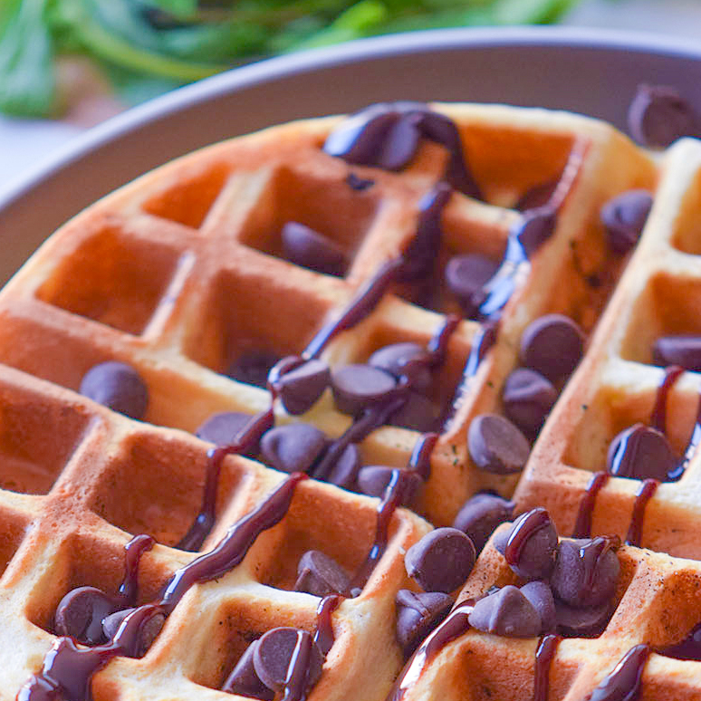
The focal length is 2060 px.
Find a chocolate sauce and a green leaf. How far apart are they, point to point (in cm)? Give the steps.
Chocolate sauce: at (318, 342), depth ≈ 36.4 cm
Green leaf: at (20, 63), depth ≈ 49.1 cm
Offset across the image ≈ 10.3 cm
Depth offset = 49.1 - 36.4 = 12.7 cm
Total distance = √(offset across the image² + depth offset²) = √(10.3² + 12.7²) = 16.4 cm
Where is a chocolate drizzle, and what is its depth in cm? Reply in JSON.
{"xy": [298, 691], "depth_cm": 31.7}
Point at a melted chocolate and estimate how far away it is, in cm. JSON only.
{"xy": [91, 661], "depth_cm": 32.1}
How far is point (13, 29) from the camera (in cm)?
49.5
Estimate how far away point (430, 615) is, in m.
0.327
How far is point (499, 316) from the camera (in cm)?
36.6
